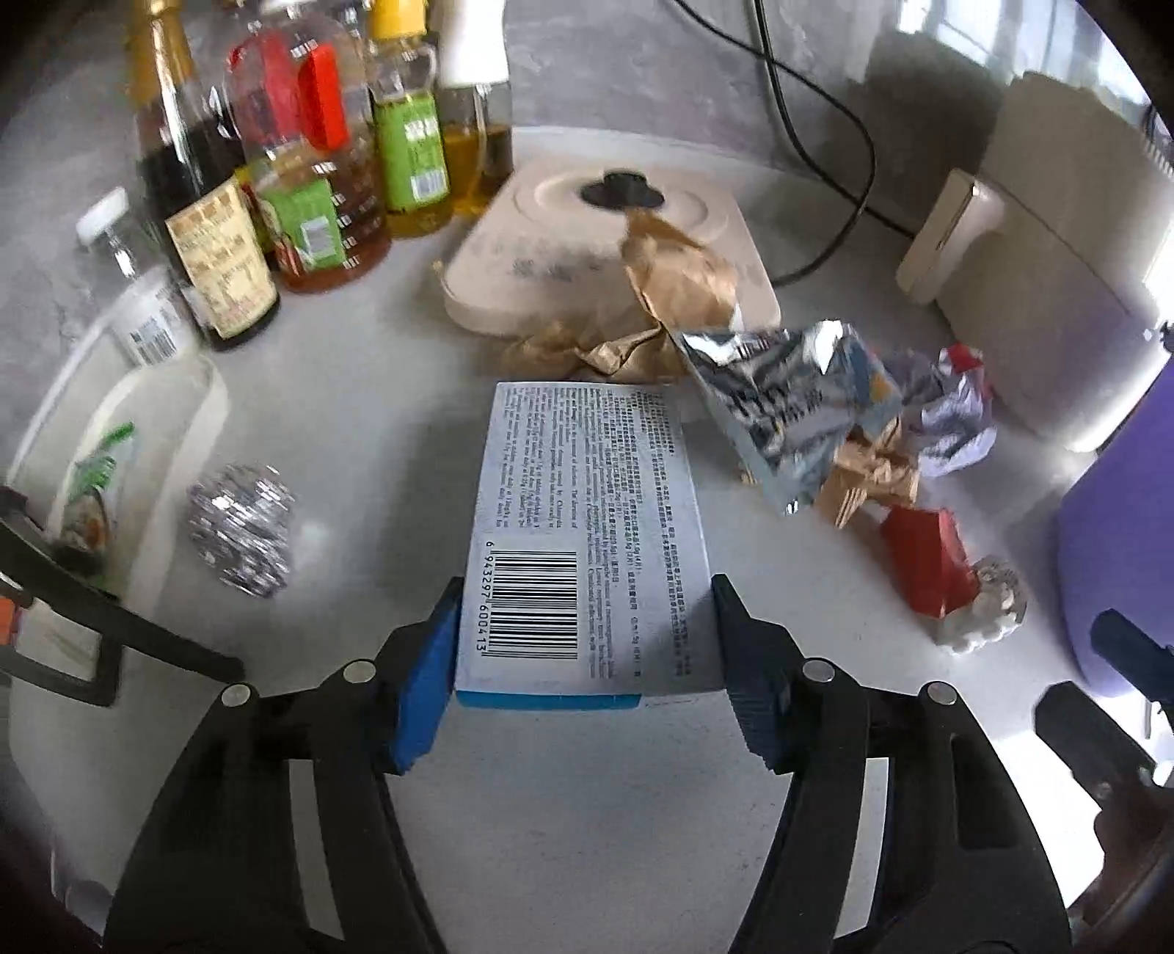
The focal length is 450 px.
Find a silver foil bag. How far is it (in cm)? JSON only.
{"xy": [786, 412], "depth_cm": 13.3}
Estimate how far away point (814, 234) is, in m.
0.325
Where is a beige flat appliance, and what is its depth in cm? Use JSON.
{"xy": [610, 221], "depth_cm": 24.3}
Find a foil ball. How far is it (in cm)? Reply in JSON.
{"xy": [239, 529], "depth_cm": 11.6}
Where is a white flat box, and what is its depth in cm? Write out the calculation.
Pixel: (588, 529)
Endpoints: (469, 545), (705, 545)
Span in pixels = 705 − 469 = 236 px
Physical span ≈ 6.2 cm
Distance from the camera = focal length × physical span / span in pixels = 450 × 6.2 / 236 = 11.8 cm
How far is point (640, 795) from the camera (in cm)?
11.4
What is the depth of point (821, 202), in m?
0.305
